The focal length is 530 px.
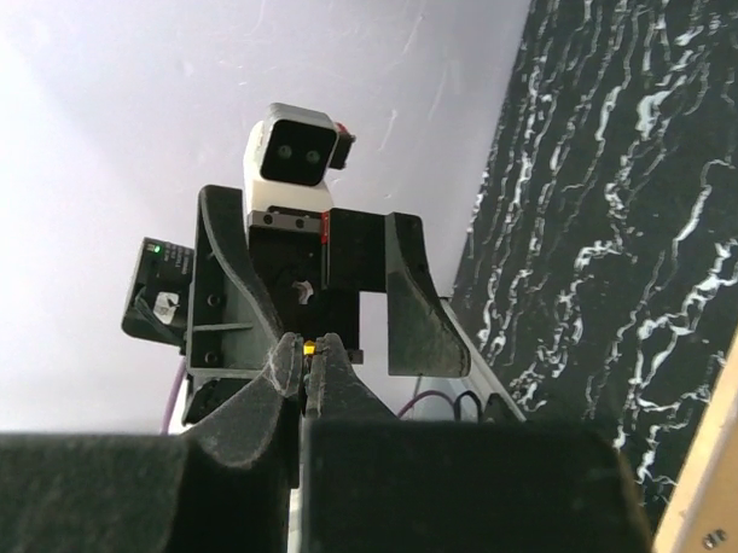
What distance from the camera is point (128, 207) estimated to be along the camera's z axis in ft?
2.249

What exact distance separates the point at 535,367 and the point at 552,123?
283 mm

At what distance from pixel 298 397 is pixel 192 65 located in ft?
2.064

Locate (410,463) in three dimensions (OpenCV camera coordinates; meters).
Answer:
(0.002, 0.011, 0.032)

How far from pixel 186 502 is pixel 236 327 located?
0.220 m

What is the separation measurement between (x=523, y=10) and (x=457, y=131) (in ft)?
0.549

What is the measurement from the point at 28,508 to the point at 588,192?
1.919 feet

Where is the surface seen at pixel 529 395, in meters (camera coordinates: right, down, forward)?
(0.190, 0.141, 0.631)

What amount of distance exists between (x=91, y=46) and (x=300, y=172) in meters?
0.434

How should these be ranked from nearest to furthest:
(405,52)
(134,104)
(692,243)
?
(692,243) < (134,104) < (405,52)

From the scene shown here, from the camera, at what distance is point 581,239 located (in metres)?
0.558

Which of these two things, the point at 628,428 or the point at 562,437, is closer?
the point at 562,437

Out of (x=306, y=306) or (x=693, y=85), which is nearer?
(x=306, y=306)

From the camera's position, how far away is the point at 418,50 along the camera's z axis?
67.6 cm

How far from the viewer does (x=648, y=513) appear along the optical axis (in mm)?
461

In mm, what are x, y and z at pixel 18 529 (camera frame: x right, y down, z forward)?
(-20, 14, 28)

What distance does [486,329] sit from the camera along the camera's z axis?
735 millimetres

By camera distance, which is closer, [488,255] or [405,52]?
[405,52]

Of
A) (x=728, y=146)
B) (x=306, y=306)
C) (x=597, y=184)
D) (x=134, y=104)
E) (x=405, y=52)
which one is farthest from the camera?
(x=405, y=52)

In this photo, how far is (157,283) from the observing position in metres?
0.331

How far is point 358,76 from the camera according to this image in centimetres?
67.5

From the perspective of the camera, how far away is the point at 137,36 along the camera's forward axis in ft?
1.946

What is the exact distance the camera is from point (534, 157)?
0.645 meters
